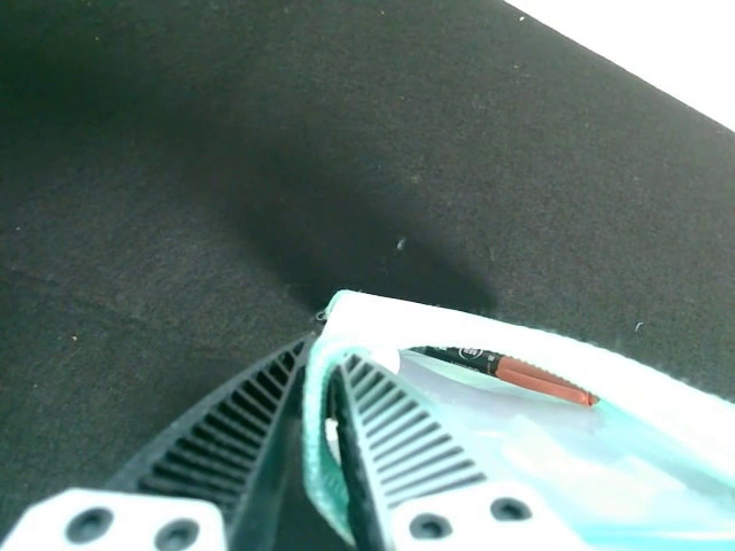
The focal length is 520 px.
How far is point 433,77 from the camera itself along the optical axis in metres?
0.267

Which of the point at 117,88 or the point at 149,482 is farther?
the point at 117,88

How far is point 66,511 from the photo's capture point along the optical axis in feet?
0.230

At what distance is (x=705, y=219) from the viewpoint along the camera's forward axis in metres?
0.297

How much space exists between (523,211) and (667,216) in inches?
3.45

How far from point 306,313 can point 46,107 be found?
0.150 meters

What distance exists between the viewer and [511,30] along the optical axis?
27.4 cm

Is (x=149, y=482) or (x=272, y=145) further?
(x=272, y=145)

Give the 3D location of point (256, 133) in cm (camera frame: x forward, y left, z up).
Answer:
(25.2, 4.7, 6.5)

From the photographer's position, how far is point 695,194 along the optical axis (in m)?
0.296

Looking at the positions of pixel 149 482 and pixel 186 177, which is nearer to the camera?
pixel 149 482

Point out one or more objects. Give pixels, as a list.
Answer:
- teal pouch (517,454)

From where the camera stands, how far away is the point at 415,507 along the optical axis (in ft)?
0.246

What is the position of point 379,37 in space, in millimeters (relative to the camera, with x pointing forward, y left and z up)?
(261, -12, 115)

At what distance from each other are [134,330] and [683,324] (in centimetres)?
29.1

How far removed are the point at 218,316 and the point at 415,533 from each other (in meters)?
0.190

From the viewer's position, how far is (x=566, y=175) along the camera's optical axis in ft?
0.920

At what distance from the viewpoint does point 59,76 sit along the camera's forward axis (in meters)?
0.235
